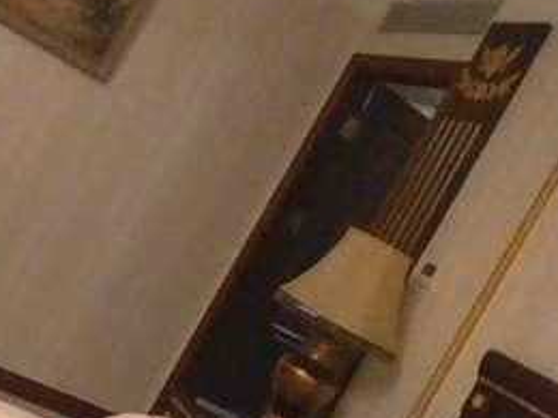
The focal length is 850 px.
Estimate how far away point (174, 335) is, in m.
3.850
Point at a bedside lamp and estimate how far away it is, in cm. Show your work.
Position in the image: (350, 292)
Opposite edges: (270, 391), (401, 251)
Size in pixels = sqrt((401 - 270)^2 + (391 - 251)^2) = 192 px
Actual size ≈ 59.7 cm
Depth = focal length * actual size / size in pixels = 850 * 59.7 / 192 = 264.3 cm
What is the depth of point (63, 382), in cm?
370.6
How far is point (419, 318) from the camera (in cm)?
269.4
